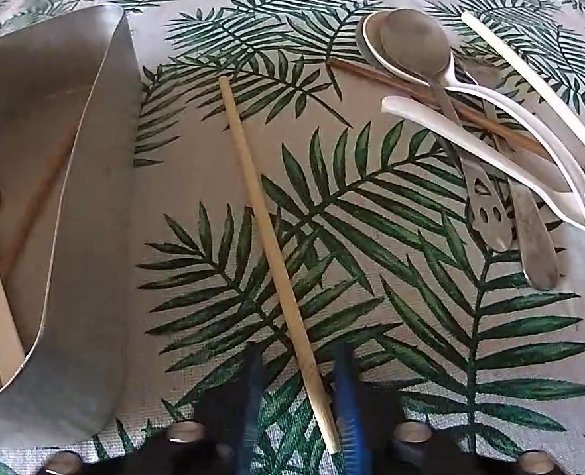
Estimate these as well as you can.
In camera coordinates, the spot at (383, 134) has a depth of 19.3 cm.
In terms of distance to the camera, between the spot at (335, 257) and the spot at (178, 389) the larger belongs to the spot at (335, 257).
In camera coordinates, the spot at (546, 321) has a depth of 13.5 cm.
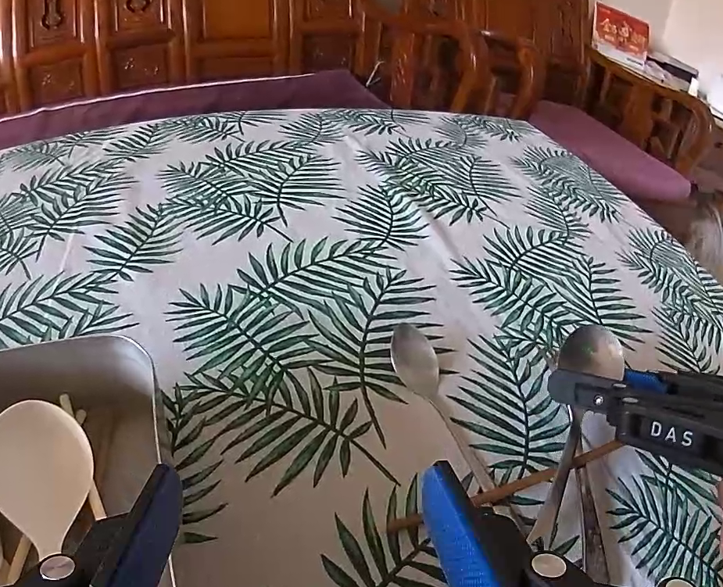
In camera coordinates, the spot at (74, 110) has a depth of 90.3 cm.
In terms of distance to the camera, between the spot at (328, 87) and the spot at (32, 471) the larger belongs to the spot at (328, 87).
In camera coordinates, the spot at (692, 348) has a depth of 35.3 cm.
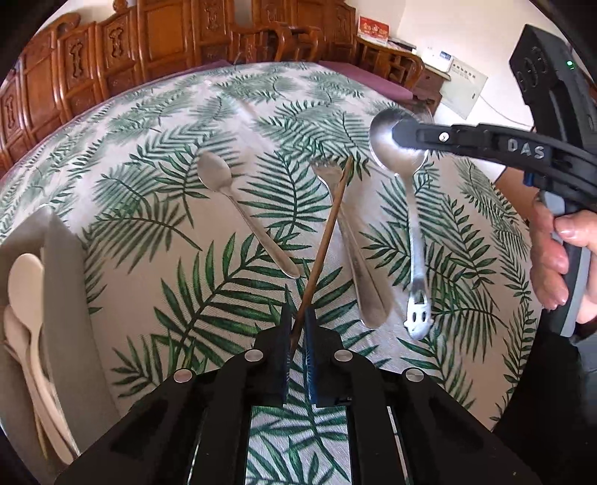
In camera coordinates, the spot at (178, 114) has a depth of 26.4 cm.
In terms of distance to the camera, between the spot at (469, 344) and the spot at (378, 66) the larger belongs to the spot at (378, 66).
In camera coordinates, the spot at (112, 282) has a depth of 13.0 cm.
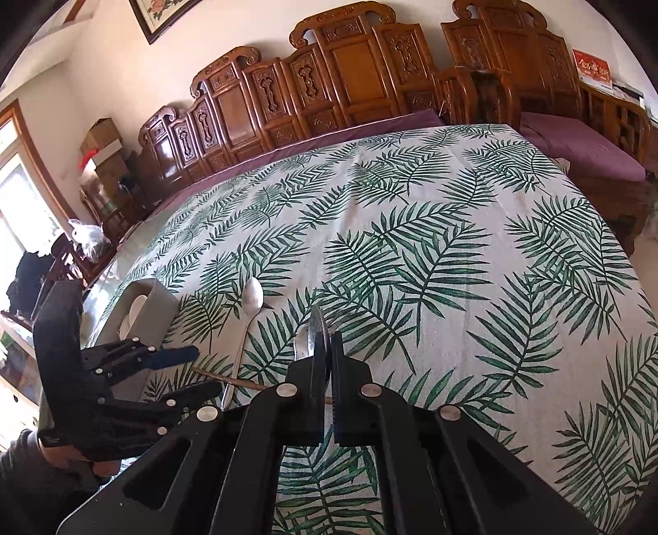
In camera coordinates, the spot at (197, 163) has a depth of 139.7 cm.
In terms of distance to the camera, between the spot at (273, 106) and the spot at (165, 330) the larger belongs to the spot at (273, 106).
In camera coordinates, the spot at (155, 227) has a depth of 71.1 cm.
